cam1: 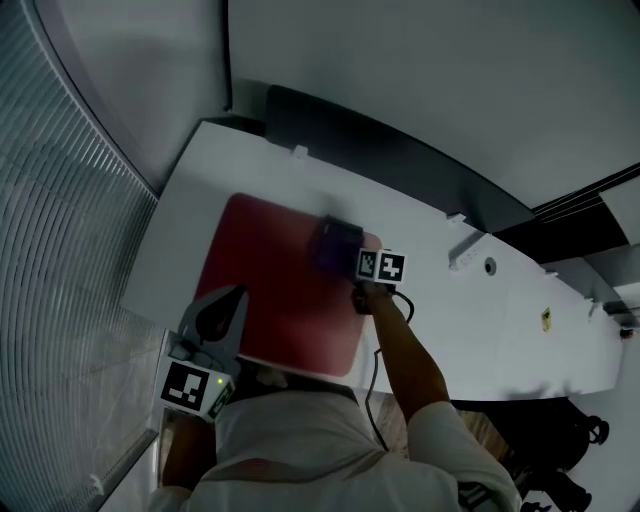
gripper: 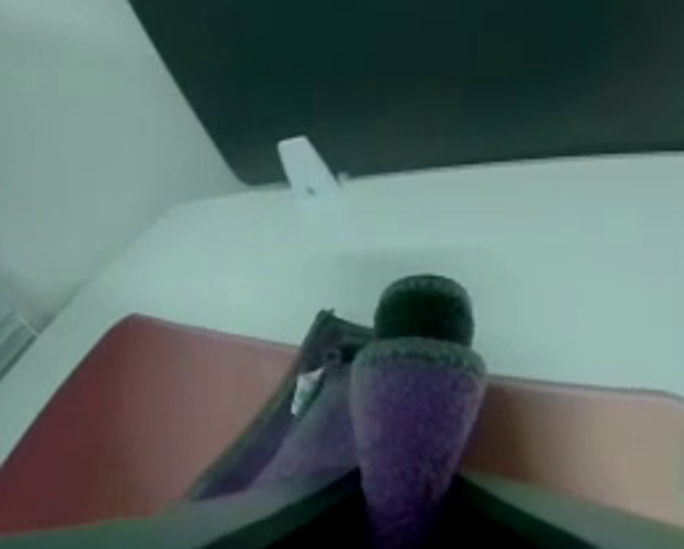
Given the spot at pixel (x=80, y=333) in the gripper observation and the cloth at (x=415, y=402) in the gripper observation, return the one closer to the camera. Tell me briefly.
the cloth at (x=415, y=402) in the gripper observation
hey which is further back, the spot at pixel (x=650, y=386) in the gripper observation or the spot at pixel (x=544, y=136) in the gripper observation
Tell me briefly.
Looks like the spot at pixel (x=544, y=136) in the gripper observation.
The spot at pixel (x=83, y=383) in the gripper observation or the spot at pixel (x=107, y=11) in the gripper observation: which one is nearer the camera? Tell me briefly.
That's the spot at pixel (x=83, y=383) in the gripper observation.
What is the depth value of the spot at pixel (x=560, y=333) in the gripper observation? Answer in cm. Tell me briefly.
Close to 15.0 centimetres.
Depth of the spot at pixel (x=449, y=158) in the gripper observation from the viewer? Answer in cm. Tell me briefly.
About 27.5 centimetres.
